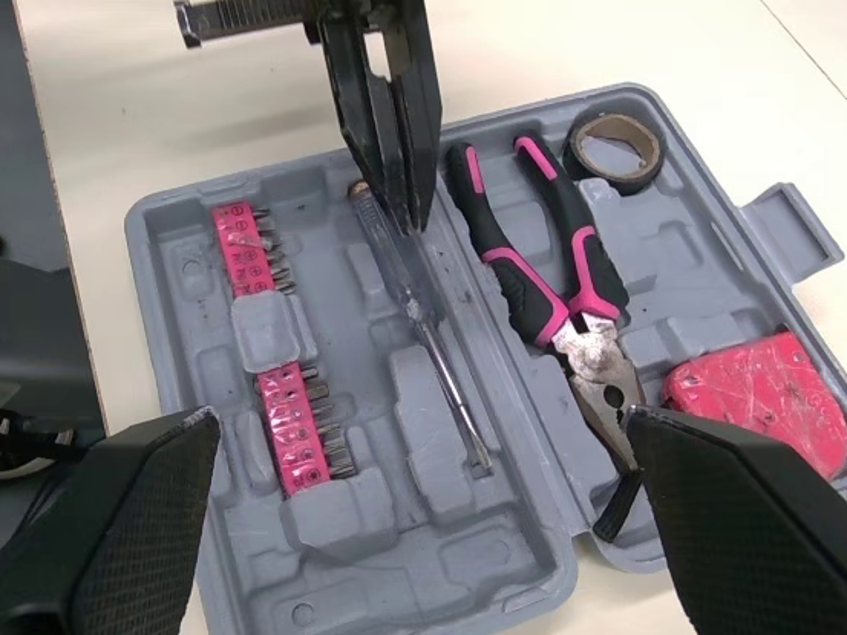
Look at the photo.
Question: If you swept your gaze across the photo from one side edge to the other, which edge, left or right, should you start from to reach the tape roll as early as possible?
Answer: right

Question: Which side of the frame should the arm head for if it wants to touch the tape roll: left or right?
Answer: right

